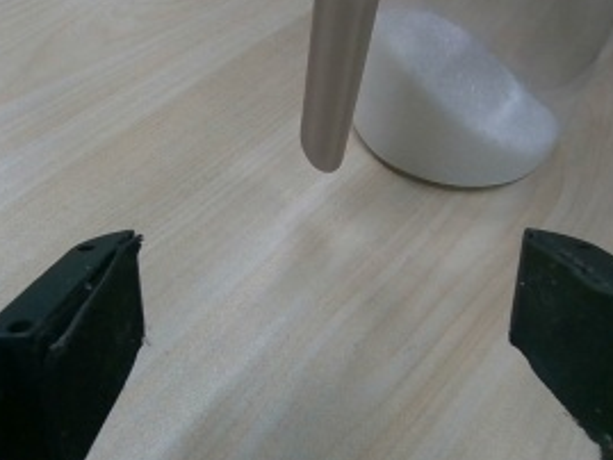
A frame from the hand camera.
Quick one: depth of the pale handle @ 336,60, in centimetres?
12.5 centimetres

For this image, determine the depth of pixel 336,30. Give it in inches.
4.7 inches

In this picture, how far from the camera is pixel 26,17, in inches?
9.1 inches

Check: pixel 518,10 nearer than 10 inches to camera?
yes

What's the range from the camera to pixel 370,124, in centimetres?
18.3 centimetres

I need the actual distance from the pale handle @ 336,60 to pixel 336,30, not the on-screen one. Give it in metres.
0.008 metres

